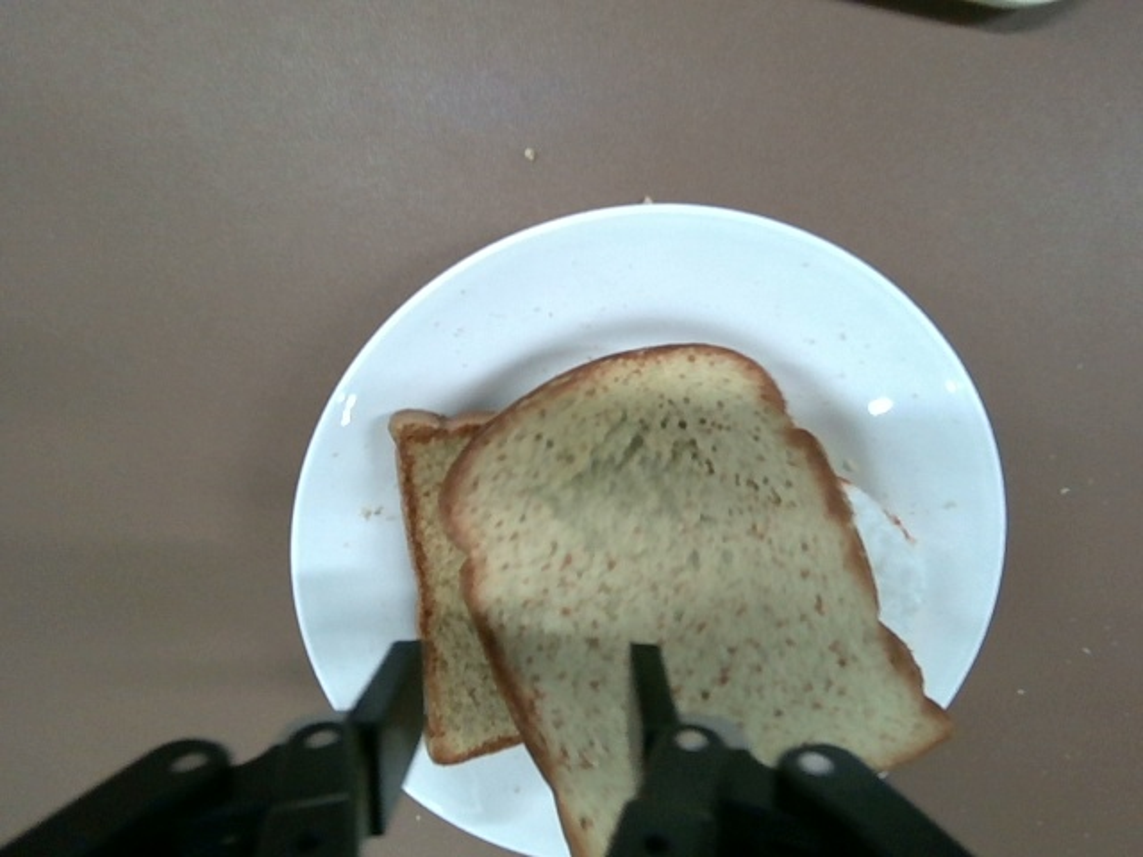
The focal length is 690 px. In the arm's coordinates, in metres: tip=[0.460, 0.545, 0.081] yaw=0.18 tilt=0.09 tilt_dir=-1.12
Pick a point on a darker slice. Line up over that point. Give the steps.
Darker slice: pixel (447, 607)
Going straight down, the gripper lands at: (532, 633)
Offset right in the image: about -0.025 m
Offset up in the image: about 0.001 m
Image right, in the arm's axes = (cos(yaw), sin(yaw)) = (cos(0.18), sin(0.18)) = (0.984, 0.179)
Image up, in the arm's axes = (-sin(yaw), cos(yaw)) = (-0.179, 0.984)
Move = offset right * image right + offset up * image up = -0.025 * (0.984, 0.179) + 0.001 * (-0.179, 0.984) = (-0.025, -0.003) m
Goal = tip + move = (0.460, 0.545) + (-0.025, -0.003) = (0.435, 0.542) m
Length of the move = sqrt((-0.025)^2 + (-0.003)^2) = 0.025 m
Lined up to begin with (within 0.02 m)? 0.025 >= 0.02, so no
